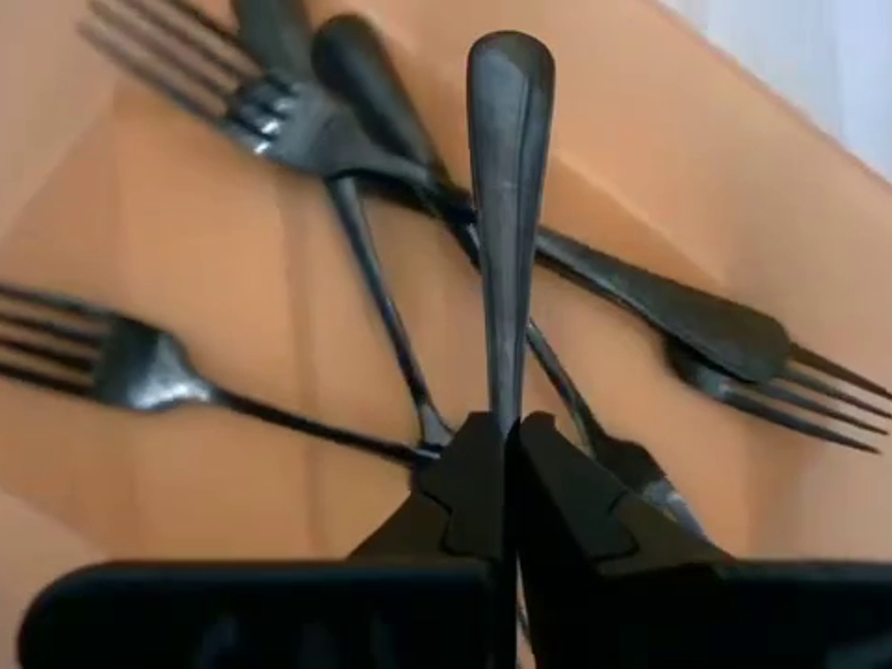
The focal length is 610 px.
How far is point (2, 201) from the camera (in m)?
0.167
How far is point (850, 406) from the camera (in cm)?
19.3
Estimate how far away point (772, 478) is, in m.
0.190
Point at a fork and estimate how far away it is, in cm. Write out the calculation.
Position in the image: (54, 342)
Edges: (156, 411), (176, 337)
Size in pixels = √((176 - 156)² + (411 - 337)²) = 77 px
True size ≈ 2.1 cm
Distance from the camera = focal length · true size / size in pixels = 610 · 2.1 / 77 = 16.6 cm
